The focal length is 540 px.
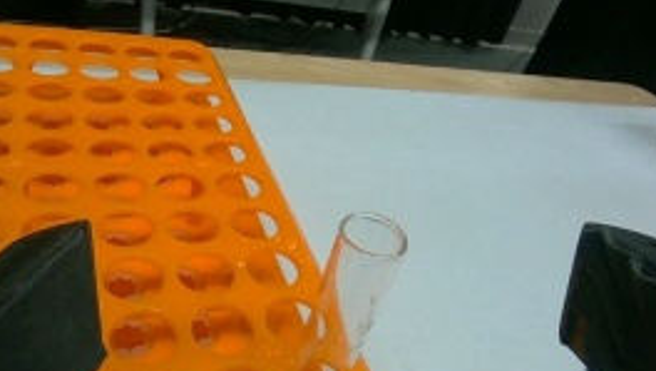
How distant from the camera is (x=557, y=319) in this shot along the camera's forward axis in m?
0.273

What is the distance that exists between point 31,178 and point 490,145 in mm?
323

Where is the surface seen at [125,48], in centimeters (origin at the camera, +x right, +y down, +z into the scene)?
(-10.6, -7.1, 27.9)

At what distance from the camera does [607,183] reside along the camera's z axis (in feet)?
1.371

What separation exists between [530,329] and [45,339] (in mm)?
240

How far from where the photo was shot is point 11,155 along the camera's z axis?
0.187 m

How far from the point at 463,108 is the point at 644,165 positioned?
154mm

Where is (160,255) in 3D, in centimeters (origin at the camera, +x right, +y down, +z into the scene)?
(-5.4, 2.2, 16.9)

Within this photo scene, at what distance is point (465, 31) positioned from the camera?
8.531ft

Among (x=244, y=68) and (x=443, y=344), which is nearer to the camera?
(x=443, y=344)

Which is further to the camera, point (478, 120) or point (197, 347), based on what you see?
point (478, 120)

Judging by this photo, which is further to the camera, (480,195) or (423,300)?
(480,195)

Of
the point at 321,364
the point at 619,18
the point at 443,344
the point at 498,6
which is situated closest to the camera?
the point at 321,364

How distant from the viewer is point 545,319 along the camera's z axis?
0.889 feet

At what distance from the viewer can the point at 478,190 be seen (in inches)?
14.06

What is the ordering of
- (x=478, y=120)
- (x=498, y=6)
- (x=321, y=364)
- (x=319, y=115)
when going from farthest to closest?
1. (x=498, y=6)
2. (x=478, y=120)
3. (x=319, y=115)
4. (x=321, y=364)

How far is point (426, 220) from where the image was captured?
313 millimetres

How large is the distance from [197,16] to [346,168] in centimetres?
194.9

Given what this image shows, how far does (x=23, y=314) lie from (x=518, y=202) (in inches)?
13.12

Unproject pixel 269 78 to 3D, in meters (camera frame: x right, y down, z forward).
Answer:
(-0.049, -0.087, 0.451)

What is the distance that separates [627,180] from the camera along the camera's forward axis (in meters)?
0.430

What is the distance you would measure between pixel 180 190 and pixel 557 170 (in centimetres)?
30.5

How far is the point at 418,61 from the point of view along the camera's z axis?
91.90 inches
